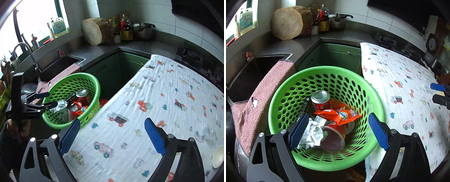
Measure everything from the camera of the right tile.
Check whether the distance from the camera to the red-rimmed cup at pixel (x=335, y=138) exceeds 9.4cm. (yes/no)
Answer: yes
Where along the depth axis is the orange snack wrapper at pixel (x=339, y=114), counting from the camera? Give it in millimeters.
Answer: 248mm
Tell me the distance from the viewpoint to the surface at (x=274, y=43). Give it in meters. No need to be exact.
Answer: 0.49m
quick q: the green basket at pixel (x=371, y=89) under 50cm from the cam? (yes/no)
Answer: yes
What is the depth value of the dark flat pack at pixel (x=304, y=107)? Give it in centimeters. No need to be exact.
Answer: 25cm
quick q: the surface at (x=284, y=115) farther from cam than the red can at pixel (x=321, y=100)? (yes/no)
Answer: no
